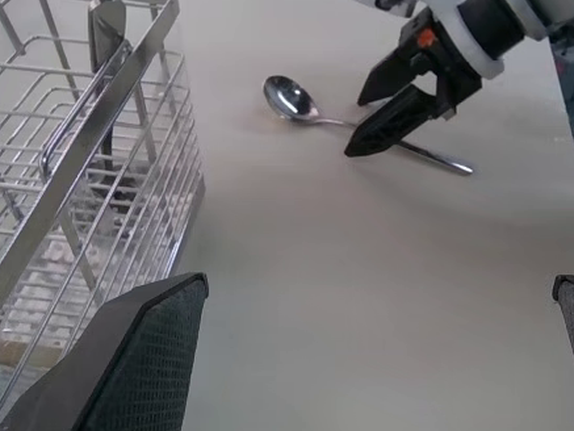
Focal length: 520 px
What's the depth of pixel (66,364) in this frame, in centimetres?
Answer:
About 6.7cm.
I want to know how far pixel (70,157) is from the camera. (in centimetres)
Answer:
About 17.6cm.
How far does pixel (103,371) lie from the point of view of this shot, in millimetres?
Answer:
About 65mm.
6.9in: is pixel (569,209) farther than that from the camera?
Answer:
Yes.
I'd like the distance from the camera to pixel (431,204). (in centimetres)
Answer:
About 35.5cm.
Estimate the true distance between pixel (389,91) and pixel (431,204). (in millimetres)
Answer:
About 101mm.
